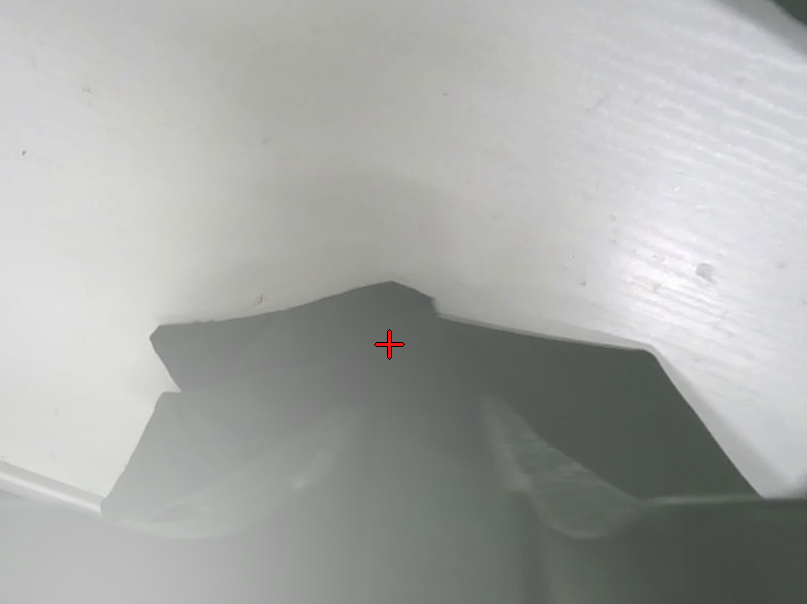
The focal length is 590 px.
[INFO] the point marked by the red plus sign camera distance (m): 0.152
